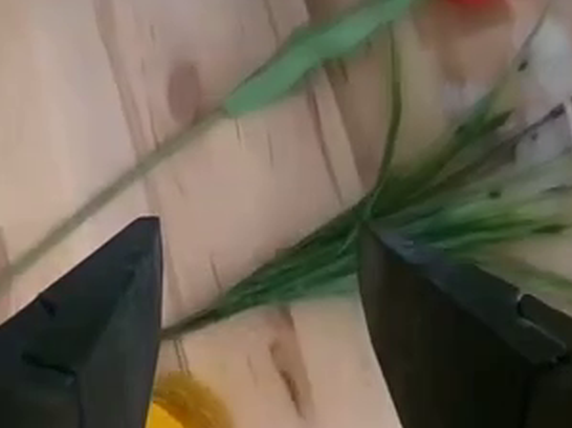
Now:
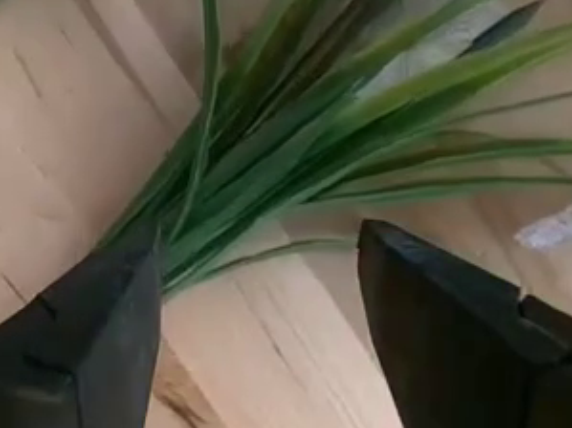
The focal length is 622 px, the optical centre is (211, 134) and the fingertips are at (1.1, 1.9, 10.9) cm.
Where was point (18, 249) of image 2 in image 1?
[224, 245]
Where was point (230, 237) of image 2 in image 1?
[344, 272]
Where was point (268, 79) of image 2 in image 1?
[412, 189]
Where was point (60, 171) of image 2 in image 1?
[266, 208]
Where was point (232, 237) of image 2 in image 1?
[345, 273]
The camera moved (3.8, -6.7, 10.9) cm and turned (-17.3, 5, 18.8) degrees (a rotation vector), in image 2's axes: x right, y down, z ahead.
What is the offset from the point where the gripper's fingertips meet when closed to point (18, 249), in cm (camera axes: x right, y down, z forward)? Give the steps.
In image 1: (224, 245)
Lens distortion: small
Corrected for the turn = (224, 245) rotated by (17.3, -5, -18.8) degrees = (175, 58)
Shift in y = 58 − 249 = -191 px
Pixels from centre = 58 − 134 = -76 px
Depth = (focal length × move down − pixels from centre × move ahead) / shift = (622 × (-6.7) − (-76) × 10.9) / (-191) = (-4167.4 − (-828.4)) / (-191) = -3339 / (-191) = 17.5 cm
Right of the camera = (x − centre x) × depth / focal length = (18 − 211) × 17.5 / 622 = -5.4 cm
Down from the camera = (y − centre y) × depth / focal length = (249 − 134) × 17.5 / 622 = 3.2 cm
Offset = (right, down, depth) − fingertips = (-5.4, 3.2, 17.5) − (1.1, 1.9, 10.9) = (-6.5, 1.3, 6.6) cm
Between the fingers? no
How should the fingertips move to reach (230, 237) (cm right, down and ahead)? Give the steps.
In image 1: (344, 272)
Lens distortion: small
Corrected for the turn = (344, 272) rotated by (17.3, -5, -18.8) degrees = (293, 44)
Shift in y = 44 − 237 = -193 px
Pixels from centre = 44 − 134 = -90 px
Depth = (focal length × move down − pixels from centre × move ahead) / shift = (622 × (-6.7) − (-90) × 10.9) / (-193) = (-4167.4 − (-981)) / (-193) = -3186.4 / (-193) = 16.5 cm
Right of the camera = (x − centre x) × depth / focal length = (230 − 211) × 16.5 / 622 = 0.5 cm
Down from the camera = (y − centre y) × depth / focal length = (237 − 134) × 16.5 / 622 = 2.7 cm
Offset = (right, down, depth) − fingertips = (0.5, 2.7, 16.5) − (1.1, 1.9, 10.9) = (-0.6, 0.8, 5.6) cm
Between the fingers? no
